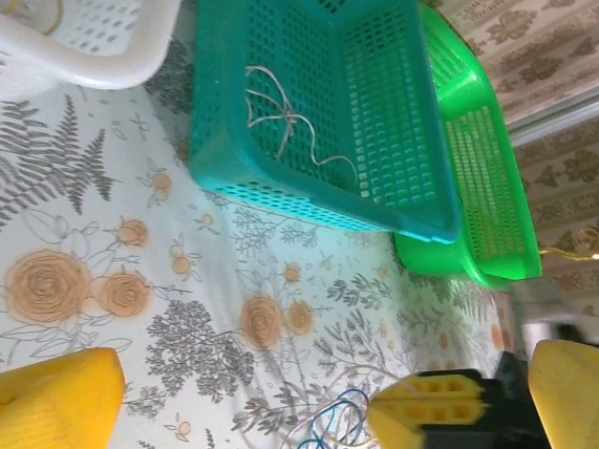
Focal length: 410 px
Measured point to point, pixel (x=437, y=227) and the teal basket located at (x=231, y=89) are 21 cm apart.
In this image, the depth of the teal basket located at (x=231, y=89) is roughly 22 cm.
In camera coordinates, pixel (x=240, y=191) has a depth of 30 cm.
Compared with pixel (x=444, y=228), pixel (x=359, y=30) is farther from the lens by 13 cm.
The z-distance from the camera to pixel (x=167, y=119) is 31 cm.
